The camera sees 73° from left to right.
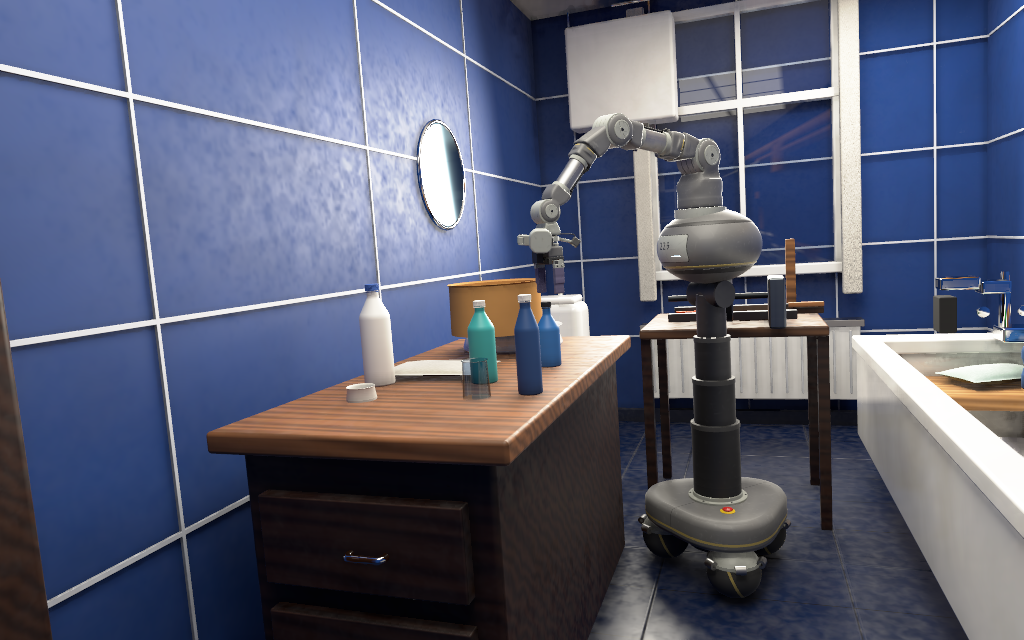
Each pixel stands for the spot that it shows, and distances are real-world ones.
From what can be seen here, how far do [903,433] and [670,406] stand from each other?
2.221 metres

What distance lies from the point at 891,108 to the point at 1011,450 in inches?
115.97

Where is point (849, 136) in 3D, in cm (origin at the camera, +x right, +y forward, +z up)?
(184.9, 376.8, 100.5)

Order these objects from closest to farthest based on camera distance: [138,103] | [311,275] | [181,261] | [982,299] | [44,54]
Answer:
1. [44,54]
2. [138,103]
3. [181,261]
4. [311,275]
5. [982,299]

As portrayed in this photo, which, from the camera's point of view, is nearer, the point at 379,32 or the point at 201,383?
the point at 201,383

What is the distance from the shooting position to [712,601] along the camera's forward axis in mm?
2195

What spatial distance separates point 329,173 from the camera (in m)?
2.233

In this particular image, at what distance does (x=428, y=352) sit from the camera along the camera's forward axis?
97.31 inches

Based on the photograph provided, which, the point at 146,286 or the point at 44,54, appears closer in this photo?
the point at 44,54

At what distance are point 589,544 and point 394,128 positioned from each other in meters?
1.678

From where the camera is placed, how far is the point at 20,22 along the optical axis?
1.292 m

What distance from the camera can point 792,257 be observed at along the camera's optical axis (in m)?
3.056

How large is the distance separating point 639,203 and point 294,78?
8.343 feet

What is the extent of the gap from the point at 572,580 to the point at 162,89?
63.15 inches

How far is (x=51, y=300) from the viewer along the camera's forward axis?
1.333 meters

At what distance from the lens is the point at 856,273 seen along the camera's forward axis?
3838 mm

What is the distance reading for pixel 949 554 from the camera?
1.723 metres

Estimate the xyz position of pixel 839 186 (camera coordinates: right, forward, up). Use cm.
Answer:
(184.5, 387.6, 75.2)

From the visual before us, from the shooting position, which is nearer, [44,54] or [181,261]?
[44,54]

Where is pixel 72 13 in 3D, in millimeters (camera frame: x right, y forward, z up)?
(-890, 1393, 621)

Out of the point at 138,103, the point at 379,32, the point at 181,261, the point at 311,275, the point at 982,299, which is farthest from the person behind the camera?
the point at 982,299

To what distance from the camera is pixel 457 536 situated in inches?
52.64

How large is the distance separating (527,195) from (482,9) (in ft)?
3.597
